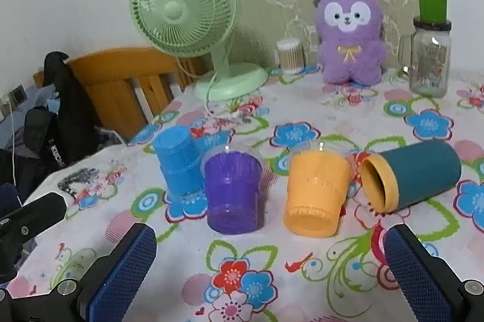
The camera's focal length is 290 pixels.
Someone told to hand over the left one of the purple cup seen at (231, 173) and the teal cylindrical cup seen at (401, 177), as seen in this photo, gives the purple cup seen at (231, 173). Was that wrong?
No.
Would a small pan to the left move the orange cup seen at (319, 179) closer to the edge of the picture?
Yes.
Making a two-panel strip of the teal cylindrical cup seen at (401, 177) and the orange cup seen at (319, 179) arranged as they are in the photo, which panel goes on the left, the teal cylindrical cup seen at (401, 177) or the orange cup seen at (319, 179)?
The orange cup.
